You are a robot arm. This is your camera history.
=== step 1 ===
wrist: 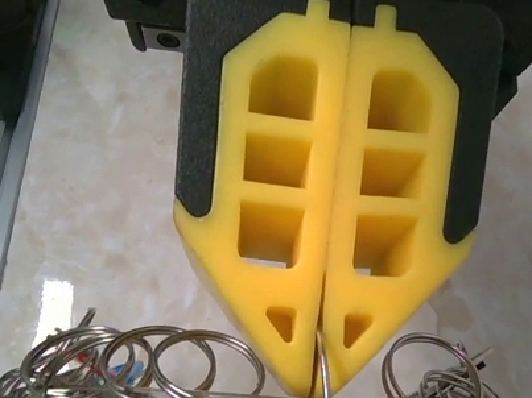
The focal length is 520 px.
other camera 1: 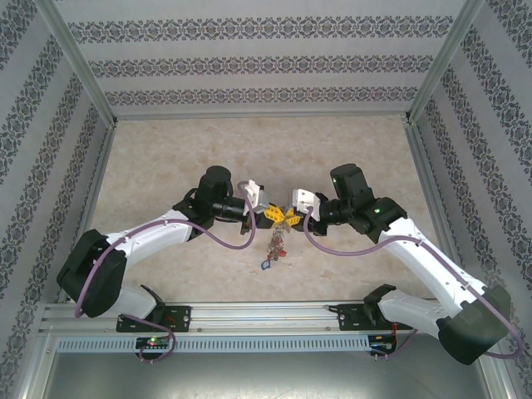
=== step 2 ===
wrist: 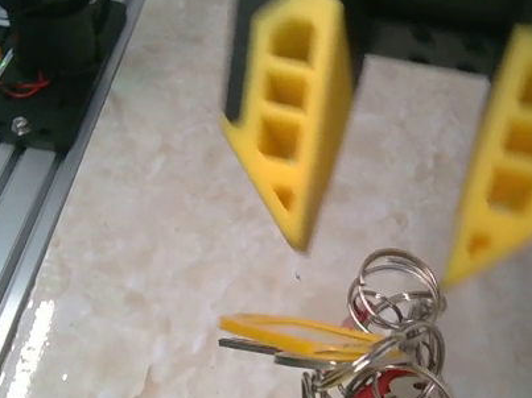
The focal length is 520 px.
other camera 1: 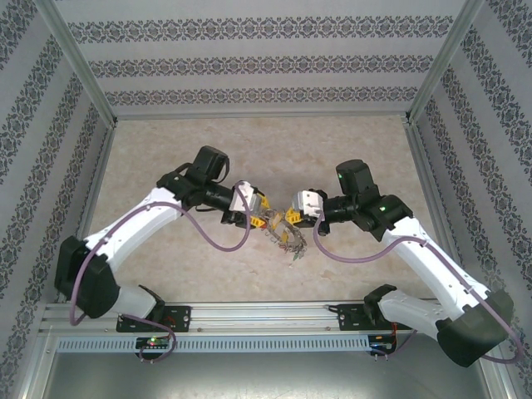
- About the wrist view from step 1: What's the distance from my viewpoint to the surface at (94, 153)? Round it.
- around 38cm
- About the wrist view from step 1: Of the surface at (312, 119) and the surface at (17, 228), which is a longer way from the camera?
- the surface at (17, 228)
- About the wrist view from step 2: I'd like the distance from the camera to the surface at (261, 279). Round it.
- around 38cm
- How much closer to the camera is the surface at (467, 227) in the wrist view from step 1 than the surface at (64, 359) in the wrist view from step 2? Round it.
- 24cm
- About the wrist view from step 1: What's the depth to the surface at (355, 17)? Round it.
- around 8cm
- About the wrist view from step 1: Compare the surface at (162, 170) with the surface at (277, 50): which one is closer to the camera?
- the surface at (277, 50)
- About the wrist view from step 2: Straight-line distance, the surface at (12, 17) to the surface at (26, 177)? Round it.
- around 12cm
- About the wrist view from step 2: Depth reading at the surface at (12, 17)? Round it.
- around 42cm
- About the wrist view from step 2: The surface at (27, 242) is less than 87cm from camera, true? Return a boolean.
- true
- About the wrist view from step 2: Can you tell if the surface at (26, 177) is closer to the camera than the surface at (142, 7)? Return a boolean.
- true
